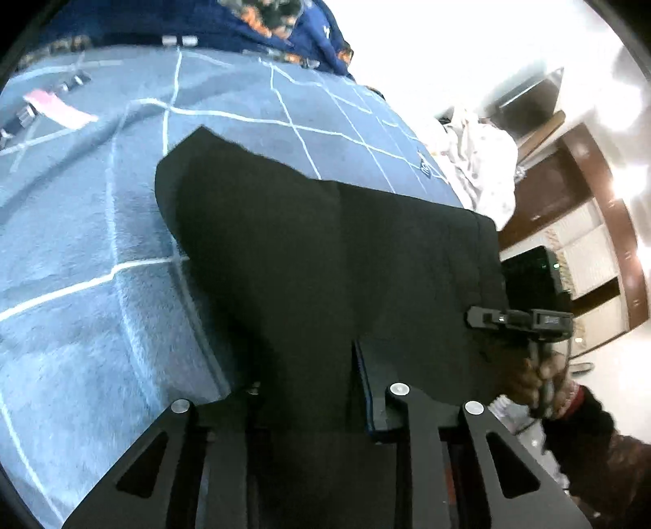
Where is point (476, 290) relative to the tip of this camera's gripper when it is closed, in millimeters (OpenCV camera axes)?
(149, -20, 87)

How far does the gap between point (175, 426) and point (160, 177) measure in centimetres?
10.8

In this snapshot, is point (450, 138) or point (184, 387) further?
point (450, 138)

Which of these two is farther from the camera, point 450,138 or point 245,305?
point 450,138

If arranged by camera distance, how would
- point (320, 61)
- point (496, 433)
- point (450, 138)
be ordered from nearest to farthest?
point (496, 433) < point (320, 61) < point (450, 138)

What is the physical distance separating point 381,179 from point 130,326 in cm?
28.8

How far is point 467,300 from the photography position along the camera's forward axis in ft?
0.69

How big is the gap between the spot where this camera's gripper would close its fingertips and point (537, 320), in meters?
0.21

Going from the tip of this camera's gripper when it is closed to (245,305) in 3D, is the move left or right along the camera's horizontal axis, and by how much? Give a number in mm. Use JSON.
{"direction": "left", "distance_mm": 32}

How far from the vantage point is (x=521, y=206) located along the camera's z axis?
9.302 feet

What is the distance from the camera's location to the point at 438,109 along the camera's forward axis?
2.862ft

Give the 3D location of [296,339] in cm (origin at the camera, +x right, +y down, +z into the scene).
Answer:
(-1.2, 2.6, 9.8)

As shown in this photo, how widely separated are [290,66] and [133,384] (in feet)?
1.38

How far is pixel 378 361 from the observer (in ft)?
0.32

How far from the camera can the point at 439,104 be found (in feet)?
2.75

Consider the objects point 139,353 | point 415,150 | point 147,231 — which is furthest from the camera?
point 415,150

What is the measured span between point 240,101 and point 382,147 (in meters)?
0.23

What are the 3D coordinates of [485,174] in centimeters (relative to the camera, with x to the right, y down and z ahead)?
(65.7, -41.8, 82.2)

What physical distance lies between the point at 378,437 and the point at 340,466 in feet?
0.10

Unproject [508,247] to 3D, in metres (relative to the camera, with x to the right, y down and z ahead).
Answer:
(2.958, -0.460, 3.266)

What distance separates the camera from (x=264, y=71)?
0.23 metres

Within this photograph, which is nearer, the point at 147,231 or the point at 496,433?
the point at 496,433

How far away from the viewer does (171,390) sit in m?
0.08

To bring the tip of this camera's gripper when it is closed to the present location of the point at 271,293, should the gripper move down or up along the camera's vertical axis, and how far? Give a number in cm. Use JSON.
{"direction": "up", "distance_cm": 2.8}

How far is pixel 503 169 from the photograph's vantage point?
86.4 centimetres

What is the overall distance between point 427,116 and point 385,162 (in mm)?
777

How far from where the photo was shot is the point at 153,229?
104 mm
